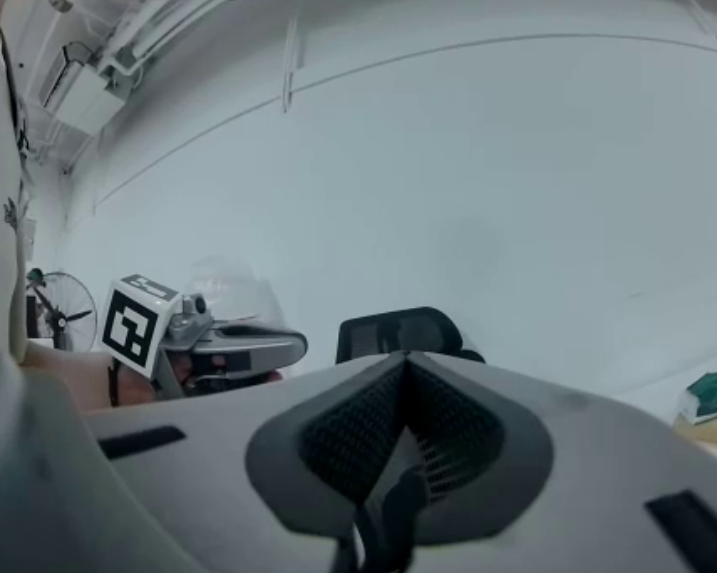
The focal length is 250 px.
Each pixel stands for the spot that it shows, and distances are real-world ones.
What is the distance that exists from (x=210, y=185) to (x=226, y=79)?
0.743 m

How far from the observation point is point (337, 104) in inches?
36.32

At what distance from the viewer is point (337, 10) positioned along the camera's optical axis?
0.931 m

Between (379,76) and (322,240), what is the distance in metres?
0.747

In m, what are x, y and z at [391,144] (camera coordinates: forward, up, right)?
(0.841, 0.526, 0.110)

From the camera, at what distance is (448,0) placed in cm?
69.9

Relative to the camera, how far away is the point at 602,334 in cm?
60.4

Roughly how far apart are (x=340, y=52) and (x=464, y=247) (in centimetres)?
111.3

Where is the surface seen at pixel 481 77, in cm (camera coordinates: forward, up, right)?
(68.5, 79.6, 45.3)

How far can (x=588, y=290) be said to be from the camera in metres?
0.616

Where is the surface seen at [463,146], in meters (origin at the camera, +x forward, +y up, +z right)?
(0.741, 0.486, 0.359)

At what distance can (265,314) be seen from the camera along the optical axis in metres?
1.002

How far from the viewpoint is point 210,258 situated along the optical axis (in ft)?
3.008

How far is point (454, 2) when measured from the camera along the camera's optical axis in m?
0.687

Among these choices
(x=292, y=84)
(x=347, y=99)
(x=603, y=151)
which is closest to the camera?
(x=603, y=151)

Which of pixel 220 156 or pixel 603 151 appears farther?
pixel 220 156

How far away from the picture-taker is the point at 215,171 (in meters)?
1.210

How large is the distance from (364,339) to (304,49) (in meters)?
1.463

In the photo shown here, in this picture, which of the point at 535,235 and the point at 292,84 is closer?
the point at 535,235

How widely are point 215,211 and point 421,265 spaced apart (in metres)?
1.058

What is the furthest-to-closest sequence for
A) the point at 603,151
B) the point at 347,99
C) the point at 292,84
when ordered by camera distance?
the point at 292,84, the point at 347,99, the point at 603,151

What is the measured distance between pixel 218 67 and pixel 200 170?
2.664 feet

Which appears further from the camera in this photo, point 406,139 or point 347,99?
point 347,99
